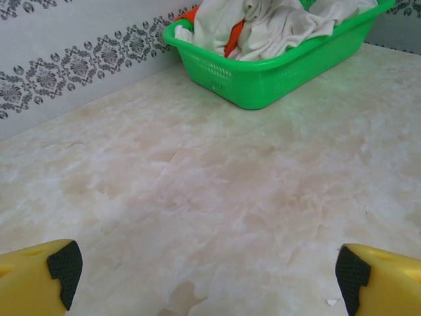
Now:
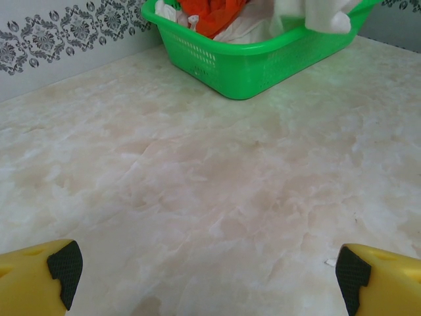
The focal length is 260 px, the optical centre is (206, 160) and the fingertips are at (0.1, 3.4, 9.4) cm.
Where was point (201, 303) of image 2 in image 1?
[230, 286]
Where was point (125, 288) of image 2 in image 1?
[164, 274]
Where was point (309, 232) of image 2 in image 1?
[323, 224]
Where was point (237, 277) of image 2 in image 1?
[260, 264]
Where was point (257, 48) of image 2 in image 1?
[268, 63]
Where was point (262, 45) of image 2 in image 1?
[273, 61]
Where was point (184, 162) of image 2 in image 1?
[207, 167]
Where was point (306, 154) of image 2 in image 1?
[318, 155]
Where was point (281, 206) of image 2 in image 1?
[297, 202]
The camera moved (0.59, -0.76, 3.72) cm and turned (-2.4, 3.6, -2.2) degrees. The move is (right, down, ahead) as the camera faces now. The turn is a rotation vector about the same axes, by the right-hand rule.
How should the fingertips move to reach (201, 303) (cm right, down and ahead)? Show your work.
Match in image 1: (230, 286)
Lens distortion: small
Corrected for the turn = (230, 286) rotated by (2.4, -3.6, 2.2) degrees = (209, 273)
Disparity in y = 273 - 303 = -30 px
Pixels from centre = 273 - 160 = 113 px
Depth = (focal length * move down - pixels from centre * move ahead) / disparity = (260 * (-0.76) - 113 * 3.72) / (-30) = (-197.6 - 420.36) / (-30) = -617.96 / (-30) = 20.6 cm
Right of the camera: about -0.4 cm
Down from the camera: about 11.5 cm
From the fingertips = (right, down, depth) - fingertips = (-0.4, 11.5, 20.6) - (0.1, 3.4, 9.4) = (-0.5, 8.1, 11.2) cm
If I closed now, would that point be between the fingertips? no
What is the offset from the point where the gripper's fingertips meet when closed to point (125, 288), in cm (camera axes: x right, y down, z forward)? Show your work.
Match in image 1: (164, 274)
Lens distortion: small
Corrected for the turn = (164, 274) rotated by (2.4, -3.6, 2.2) degrees = (144, 261)
Disparity in y = 261 - 288 = -27 px
Pixels from centre = 261 - 160 = 101 px
Depth = (focal length * move down - pixels from centre * move ahead) / disparity = (260 * (-0.76) - 101 * 3.72) / (-27) = (-197.6 - 375.72) / (-27) = -573.32 / (-27) = 21.2 cm
Right of the camera = (x - centre x) * depth / focal length = (125 - 206) * 21.2 / 260 = -6.6 cm
Down from the camera = (y - centre y) * depth / focal length = (288 - 160) * 21.2 / 260 = 10.4 cm
From the fingertips = (right, down, depth) - fingertips = (-6.6, 10.4, 21.2) - (0.1, 3.4, 9.4) = (-6.7, 7.0, 11.8) cm
If I closed now, would that point be between the fingertips? no
